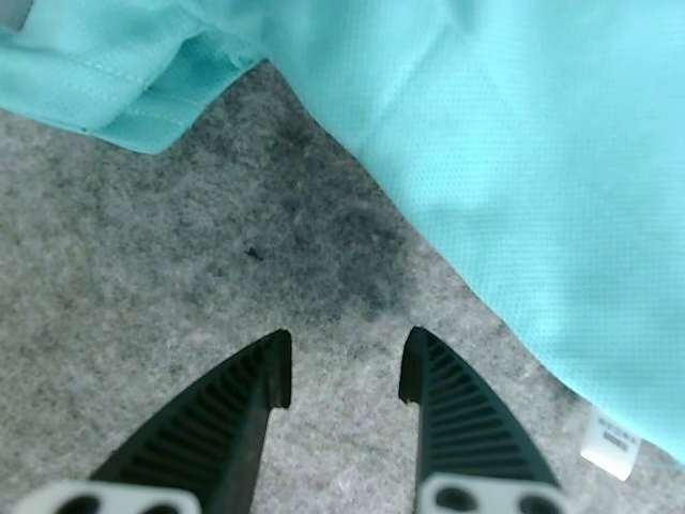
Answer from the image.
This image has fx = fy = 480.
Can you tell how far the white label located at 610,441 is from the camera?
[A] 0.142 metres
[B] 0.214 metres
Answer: A
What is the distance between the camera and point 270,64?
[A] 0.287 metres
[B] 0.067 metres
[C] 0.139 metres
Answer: C
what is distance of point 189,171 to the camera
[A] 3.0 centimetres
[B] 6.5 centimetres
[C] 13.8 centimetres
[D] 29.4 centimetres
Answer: C
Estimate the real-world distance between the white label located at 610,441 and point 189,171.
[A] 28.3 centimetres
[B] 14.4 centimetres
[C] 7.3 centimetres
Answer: B
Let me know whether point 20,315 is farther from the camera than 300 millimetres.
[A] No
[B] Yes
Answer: A
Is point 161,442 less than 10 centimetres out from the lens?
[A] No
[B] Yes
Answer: B
